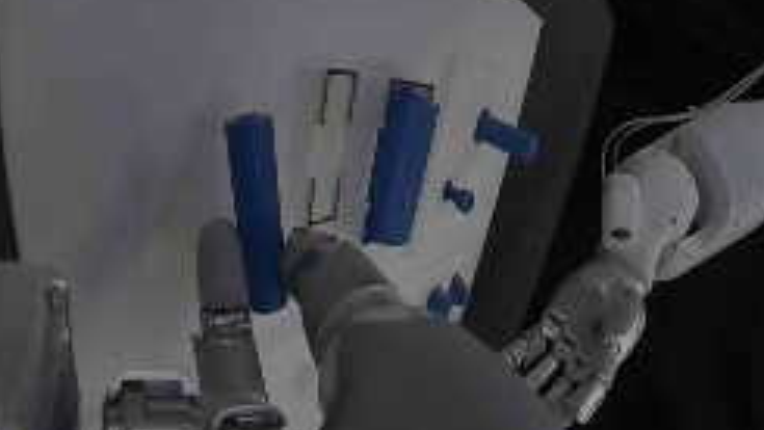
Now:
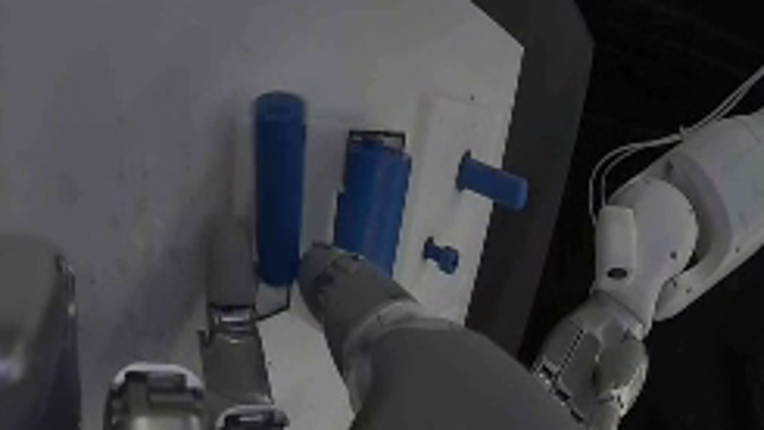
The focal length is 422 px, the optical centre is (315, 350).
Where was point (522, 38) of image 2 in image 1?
[542, 13]
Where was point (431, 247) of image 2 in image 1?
[450, 189]
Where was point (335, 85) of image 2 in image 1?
[369, 46]
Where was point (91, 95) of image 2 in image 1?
[200, 32]
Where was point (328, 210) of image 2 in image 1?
[370, 145]
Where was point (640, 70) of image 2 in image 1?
[662, 50]
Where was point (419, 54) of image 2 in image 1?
[447, 21]
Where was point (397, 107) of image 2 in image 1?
[427, 63]
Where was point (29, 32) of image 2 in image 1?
out of view
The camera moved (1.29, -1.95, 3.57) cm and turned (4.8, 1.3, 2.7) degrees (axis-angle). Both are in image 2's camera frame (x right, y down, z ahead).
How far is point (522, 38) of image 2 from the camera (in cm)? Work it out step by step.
In image 1: (542, 13)
Lens distortion: too large to triangulate
Estimated depth ≈ 28.7 cm
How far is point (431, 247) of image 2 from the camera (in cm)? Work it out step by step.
In image 1: (450, 189)
Lens distortion: too large to triangulate
Estimated depth ≈ 24.3 cm
